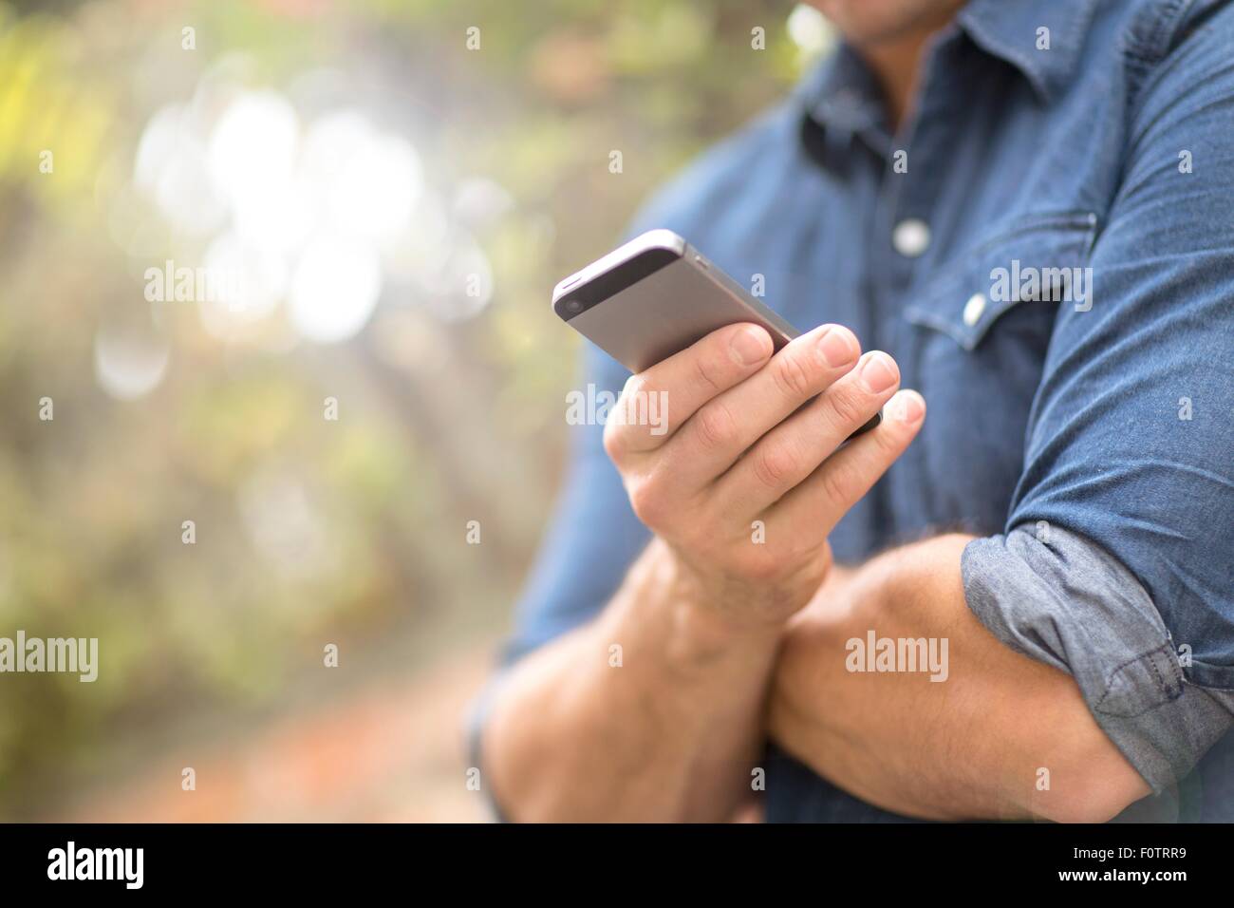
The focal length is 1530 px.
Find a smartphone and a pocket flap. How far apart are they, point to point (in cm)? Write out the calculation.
Smartphone: at (659, 302), depth ≈ 50.1 cm
Pocket flap: at (1008, 275), depth ≈ 57.8 cm
Offset across the image ≈ 13.5 cm
Depth offset = 57.8 − 50.1 = 7.7 cm
Distance = √(offset across the image² + depth offset²) = √(13.5² + 7.7²) = 15.5 cm
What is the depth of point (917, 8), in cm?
64.2
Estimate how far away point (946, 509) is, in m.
0.589
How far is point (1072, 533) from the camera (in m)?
0.509
